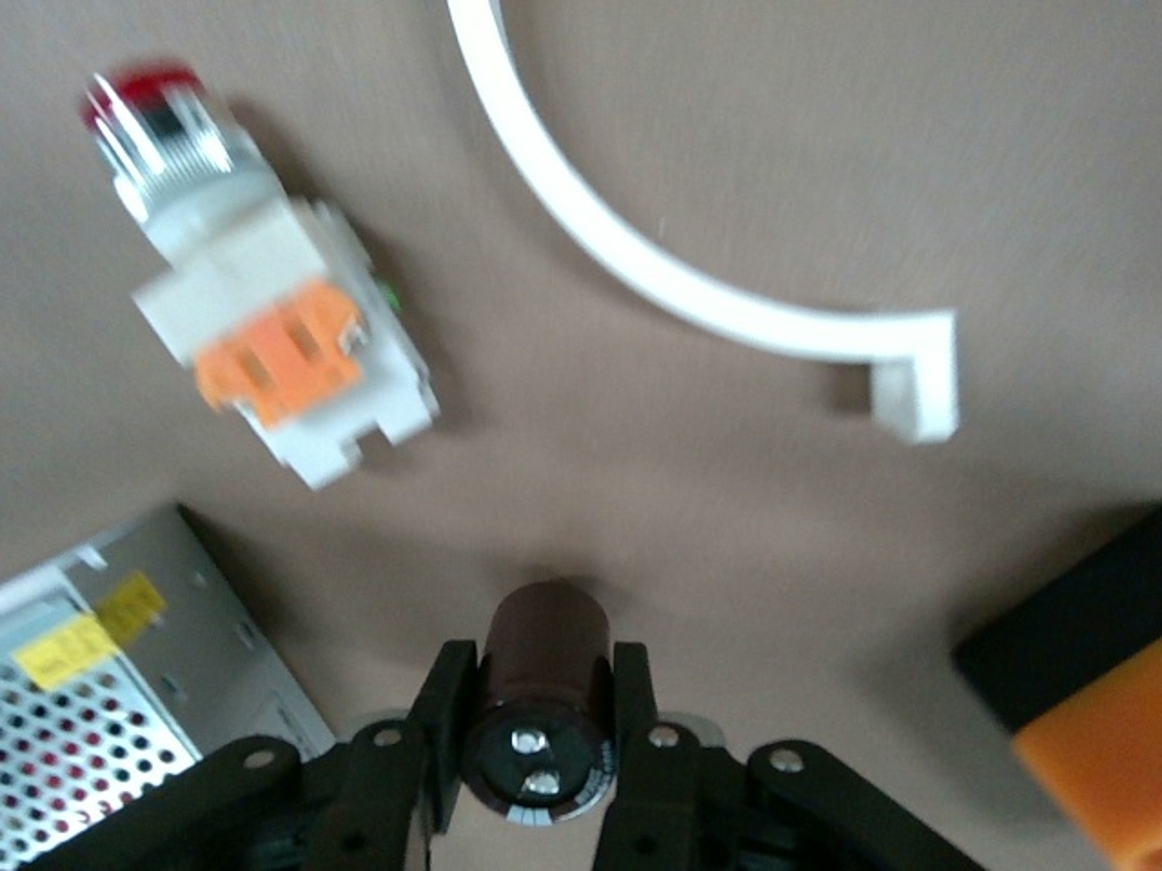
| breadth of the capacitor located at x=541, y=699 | 26 mm |
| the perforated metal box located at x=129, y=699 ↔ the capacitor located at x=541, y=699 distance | 87 mm |
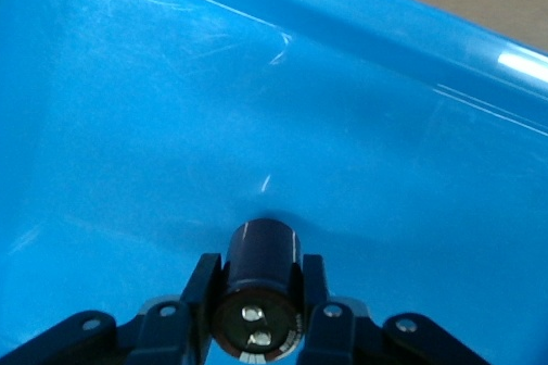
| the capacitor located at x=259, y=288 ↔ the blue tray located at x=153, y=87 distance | 91 mm |
